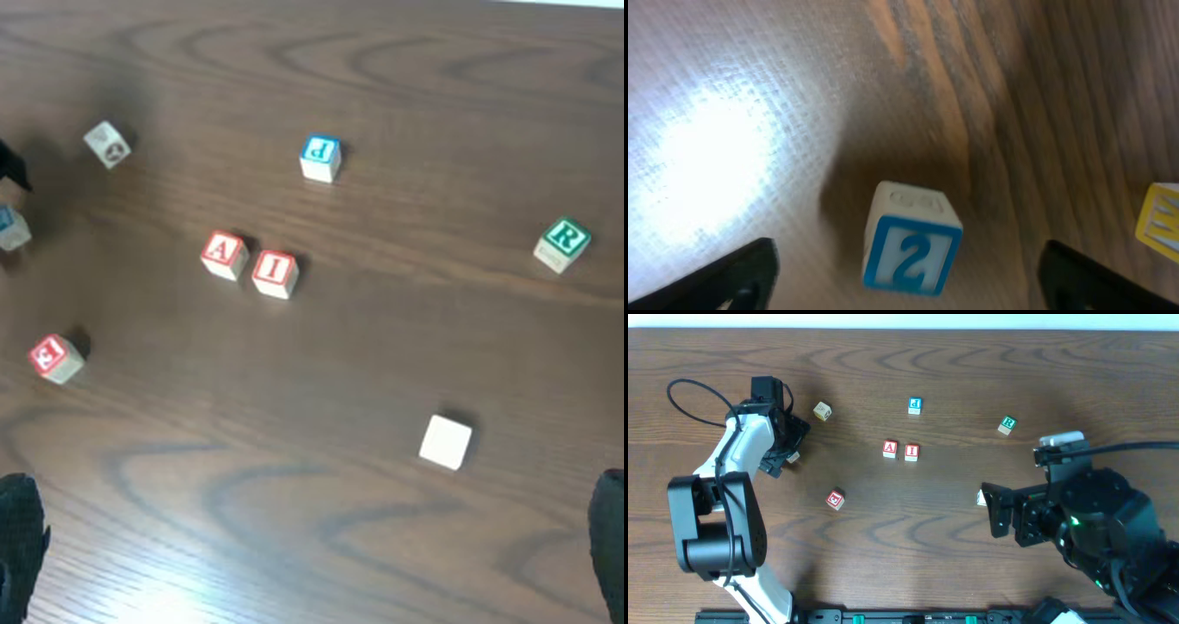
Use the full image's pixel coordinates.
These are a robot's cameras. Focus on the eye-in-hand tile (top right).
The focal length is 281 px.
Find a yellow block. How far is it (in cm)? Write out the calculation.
Location: (1161, 218)
Edge pixels: (1156, 183), (1156, 251)
Span in pixels = 251 - 183 = 68 px
True span: about 3.2 cm
Depth = focal length * true span / span in pixels = 281 * 3.2 / 68 = 13.2 cm
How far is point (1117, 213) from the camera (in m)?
0.136
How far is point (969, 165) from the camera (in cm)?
12.1
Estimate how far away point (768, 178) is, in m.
0.114
